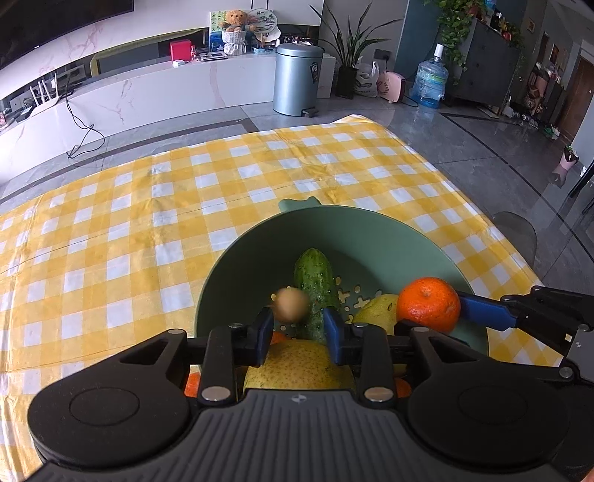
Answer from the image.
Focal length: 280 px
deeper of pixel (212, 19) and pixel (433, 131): pixel (433, 131)
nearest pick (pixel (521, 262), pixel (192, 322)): pixel (192, 322)
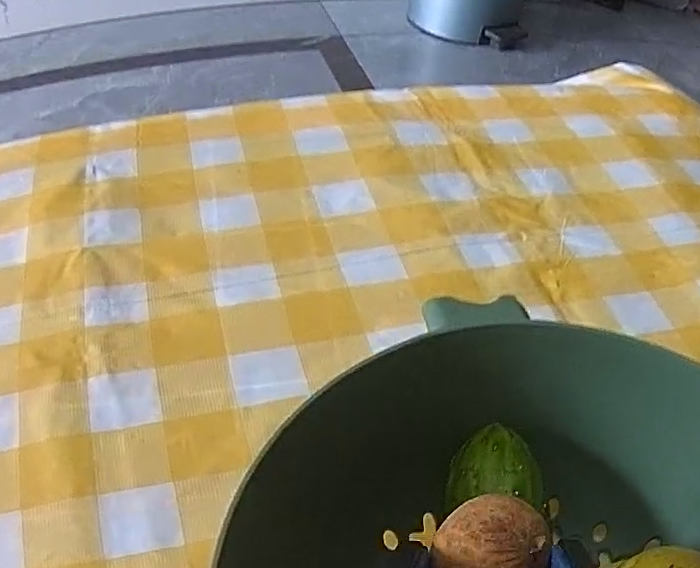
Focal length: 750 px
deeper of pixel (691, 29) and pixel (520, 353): pixel (691, 29)
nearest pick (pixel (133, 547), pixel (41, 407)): pixel (133, 547)
